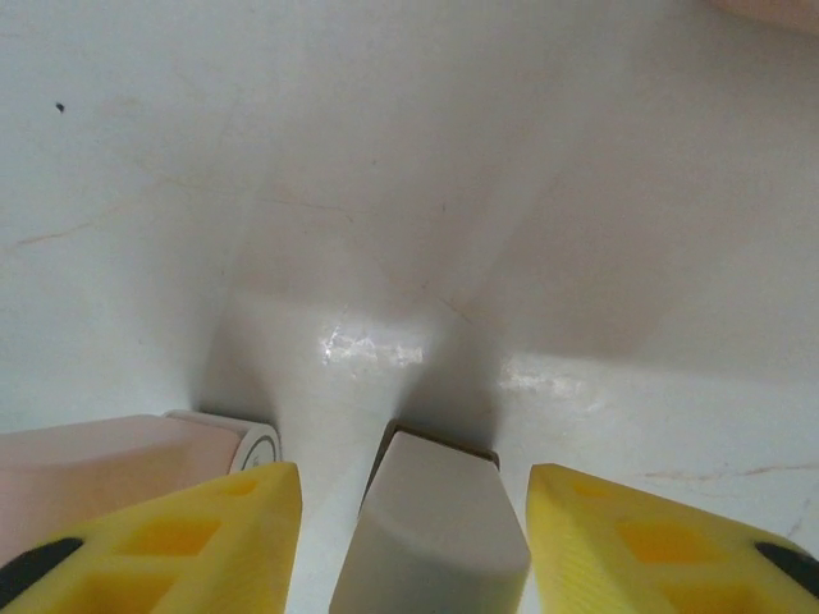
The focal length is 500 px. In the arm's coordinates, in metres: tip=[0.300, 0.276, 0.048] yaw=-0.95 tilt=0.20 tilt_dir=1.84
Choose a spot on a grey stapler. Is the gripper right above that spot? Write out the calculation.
Grey stapler: pixel (434, 544)
Where the gripper would land: (417, 475)
Offset right in the image ≈ 0.007 m
Offset up in the image ≈ 0.011 m (as if seen from straight overhead; perspective puts the point's pixel below the landing spot)
Image right, in the arm's axes = (cos(yaw), sin(yaw)) = (cos(-0.95), sin(-0.95)) = (0.582, -0.813)
Image up, in the arm's axes = (-sin(yaw), cos(yaw)) = (0.813, 0.582)
Move = offset right * image right + offset up * image up = 0.007 * (0.582, -0.813) + 0.011 * (0.813, 0.582) = (0.013, 0.001) m
New position = tip + move = (0.300, 0.276) + (0.013, 0.001) = (0.313, 0.277) m
Length of the move = sqrt(0.013^2 + 0.001^2) = 0.013 m
Lined up (within 0.02 m)? 0.013 < 0.02, so yes
